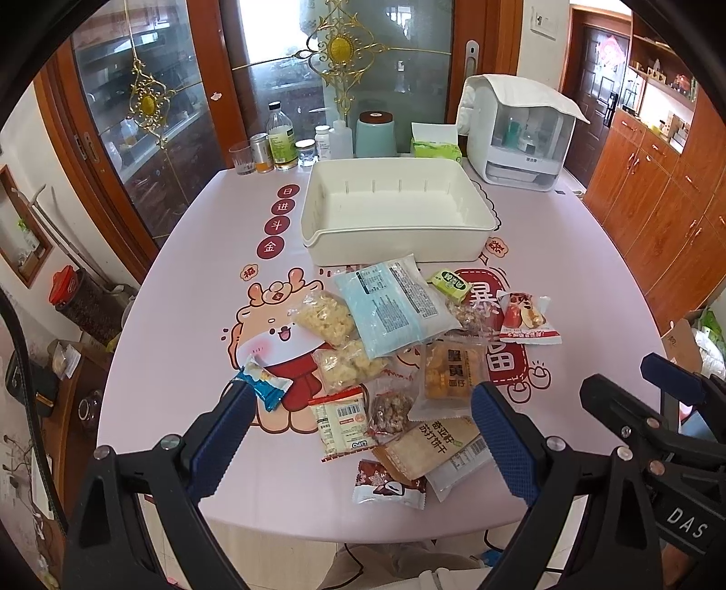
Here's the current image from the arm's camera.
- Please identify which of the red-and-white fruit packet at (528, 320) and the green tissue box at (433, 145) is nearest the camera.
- The red-and-white fruit packet sits closer.
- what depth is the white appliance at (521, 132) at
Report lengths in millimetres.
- The white appliance at (521, 132) sits about 499 mm away.
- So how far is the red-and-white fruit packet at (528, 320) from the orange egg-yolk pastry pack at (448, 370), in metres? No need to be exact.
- They're about 0.15 m apart.
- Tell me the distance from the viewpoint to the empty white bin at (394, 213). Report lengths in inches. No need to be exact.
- The camera is 22 in from the empty white bin at (394, 213).
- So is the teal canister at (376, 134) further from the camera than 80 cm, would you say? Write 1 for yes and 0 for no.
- 0
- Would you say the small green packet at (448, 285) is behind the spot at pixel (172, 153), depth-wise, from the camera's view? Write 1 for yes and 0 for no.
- 0
